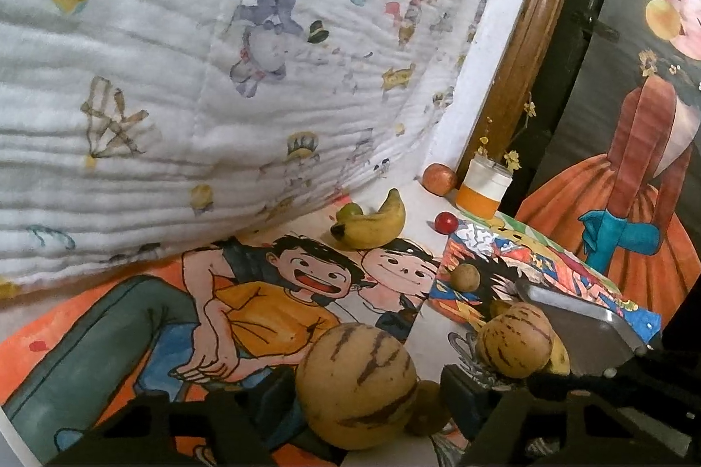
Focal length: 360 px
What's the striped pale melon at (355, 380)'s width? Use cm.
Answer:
approx. 4.7 cm
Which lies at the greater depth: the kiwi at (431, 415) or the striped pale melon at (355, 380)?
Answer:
the kiwi
